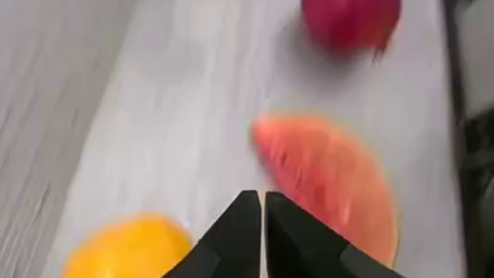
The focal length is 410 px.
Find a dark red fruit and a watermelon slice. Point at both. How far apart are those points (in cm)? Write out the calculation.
Dark red fruit: at (352, 3), depth ≈ 31.5 cm
Watermelon slice: at (328, 183), depth ≈ 27.4 cm
Difference across the image ≈ 13.8 cm
Depth difference = 31.5 - 27.4 = 4.1 cm
Total distance = √(difference across the image² + depth difference²) = √(13.8² + 4.1²) = 14.4 cm
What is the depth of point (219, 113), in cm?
30.3
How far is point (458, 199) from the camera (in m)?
0.33
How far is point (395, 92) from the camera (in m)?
0.35
